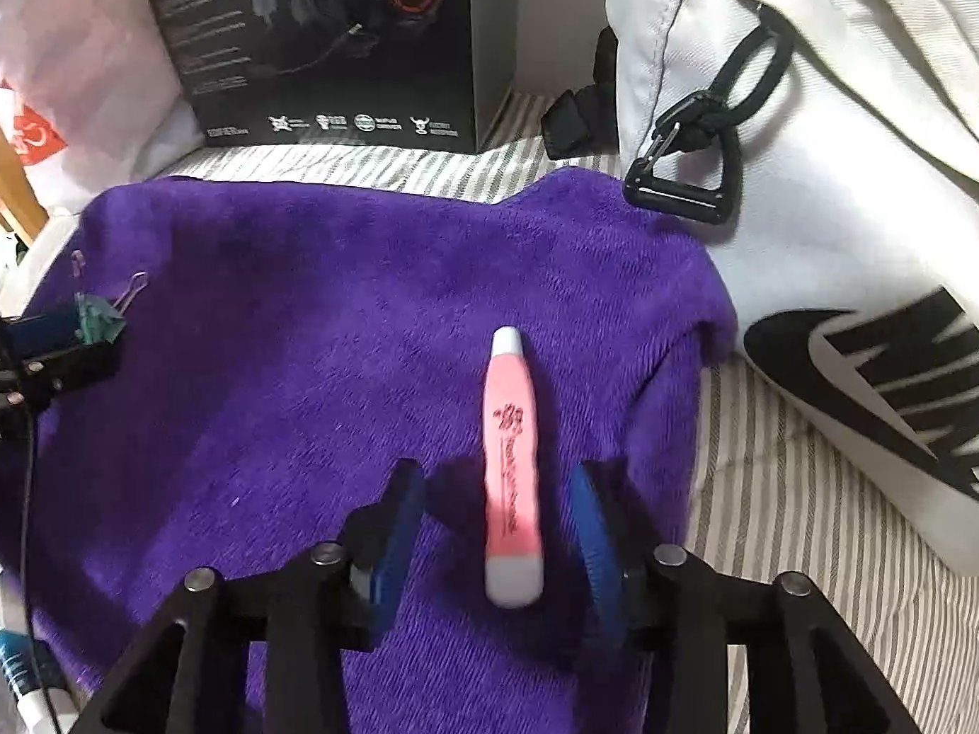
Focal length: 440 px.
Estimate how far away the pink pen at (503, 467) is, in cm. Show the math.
Actual size ≈ 1.5 cm
Edges: (484, 468), (537, 467)
Size in pixels = √((537 − 484)² + (468 − 467)²) = 53 px
Depth = focal length × actual size / size in pixels = 440 × 1.5 / 53 = 12.5 cm
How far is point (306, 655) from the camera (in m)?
0.051
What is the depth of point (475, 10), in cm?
14.9
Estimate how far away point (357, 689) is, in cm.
9.9
